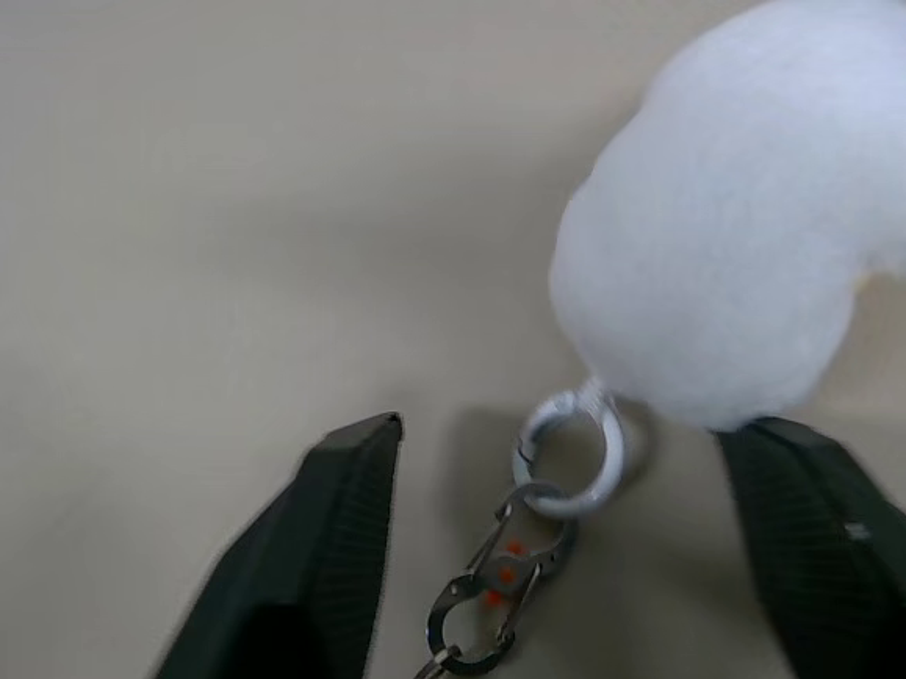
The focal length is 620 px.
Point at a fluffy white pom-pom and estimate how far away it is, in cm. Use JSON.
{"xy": [764, 219], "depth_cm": 8.2}
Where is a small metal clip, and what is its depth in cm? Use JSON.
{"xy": [490, 595], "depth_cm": 10.5}
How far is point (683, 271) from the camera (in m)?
0.087
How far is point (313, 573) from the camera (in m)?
0.064
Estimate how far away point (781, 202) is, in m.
0.082
